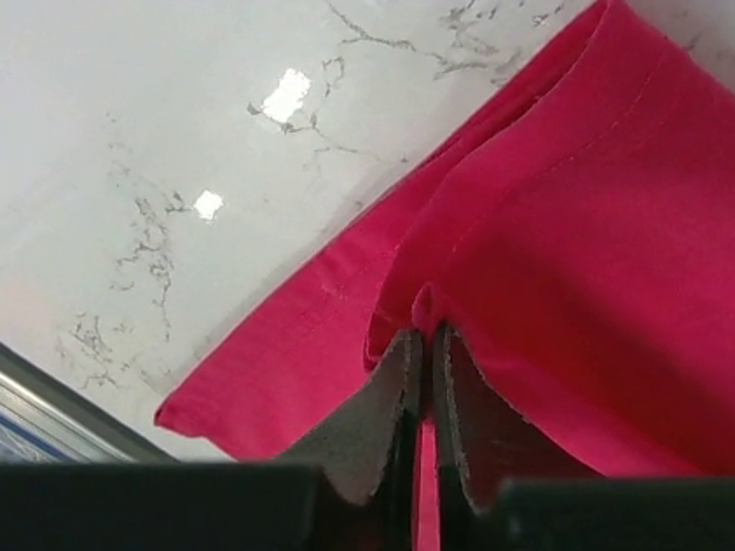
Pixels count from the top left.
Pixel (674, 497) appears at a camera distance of 3.2 centimeters.
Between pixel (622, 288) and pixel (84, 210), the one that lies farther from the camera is pixel (84, 210).
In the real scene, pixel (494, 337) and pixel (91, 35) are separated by 13.2 centimeters, point to point.
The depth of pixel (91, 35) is 18.3 centimeters.
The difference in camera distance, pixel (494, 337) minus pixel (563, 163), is 3.5 centimeters.
